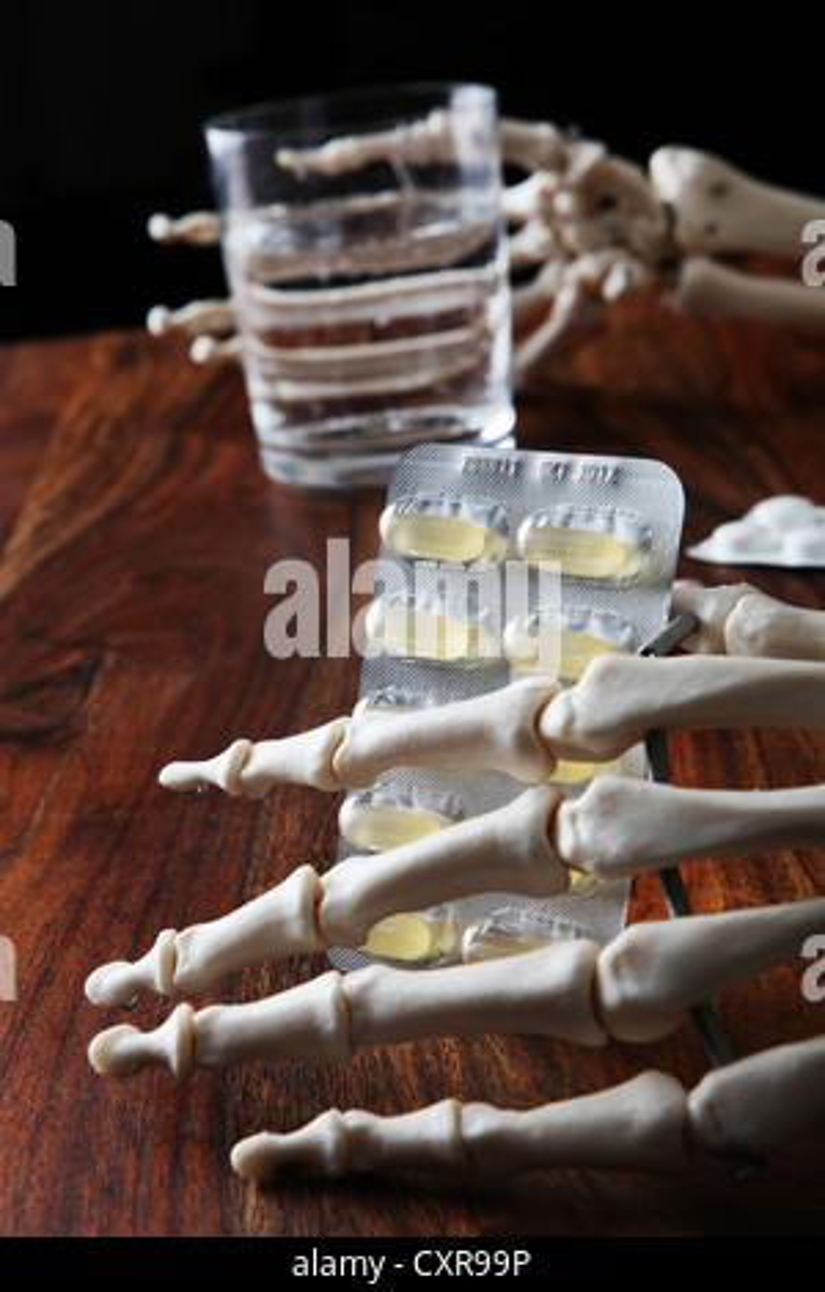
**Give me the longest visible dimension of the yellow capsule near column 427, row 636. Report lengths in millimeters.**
22 millimeters.

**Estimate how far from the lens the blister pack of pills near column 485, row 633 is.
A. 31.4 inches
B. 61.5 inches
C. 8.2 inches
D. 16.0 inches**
D.

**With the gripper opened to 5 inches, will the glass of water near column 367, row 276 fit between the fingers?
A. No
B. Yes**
B.

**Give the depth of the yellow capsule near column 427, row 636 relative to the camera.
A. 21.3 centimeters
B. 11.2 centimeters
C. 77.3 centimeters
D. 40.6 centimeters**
D.

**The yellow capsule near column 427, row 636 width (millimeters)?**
8 millimeters.

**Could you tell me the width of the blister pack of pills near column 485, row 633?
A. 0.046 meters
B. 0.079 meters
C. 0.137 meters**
A.

